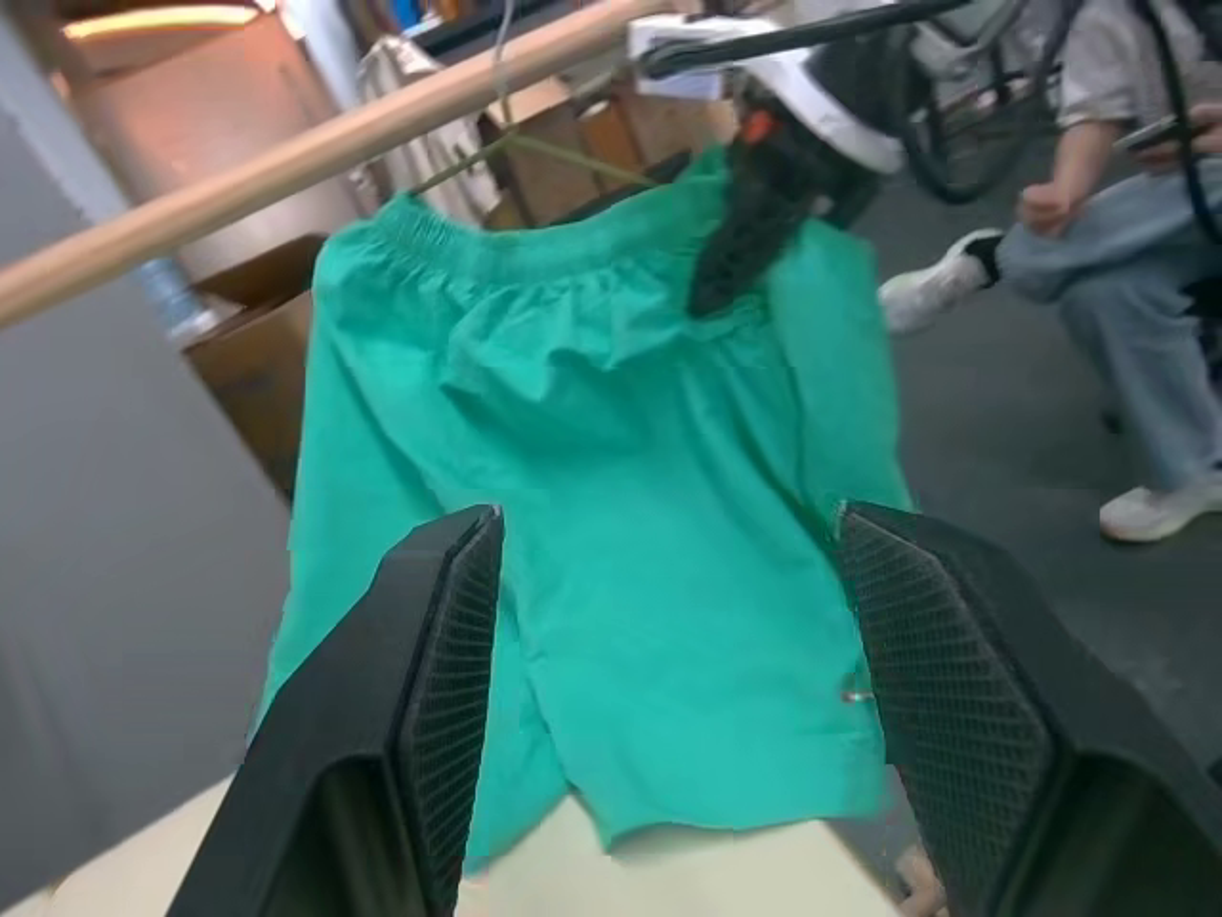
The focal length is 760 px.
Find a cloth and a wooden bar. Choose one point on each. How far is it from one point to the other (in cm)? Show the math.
Cloth: at (669, 457), depth ≈ 36.8 cm
Wooden bar: at (172, 220), depth ≈ 36.4 cm
Offset in the image plane ≈ 26.9 cm
Depth offset = 36.8 − 36.4 = 0.4 cm
Straight-line distance = √(offset in the image plane² + depth offset²) = √(26.9² + 0.4²) = 26.9 cm
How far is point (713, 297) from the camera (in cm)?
33.0
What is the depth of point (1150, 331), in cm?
105.9
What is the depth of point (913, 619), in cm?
8.2
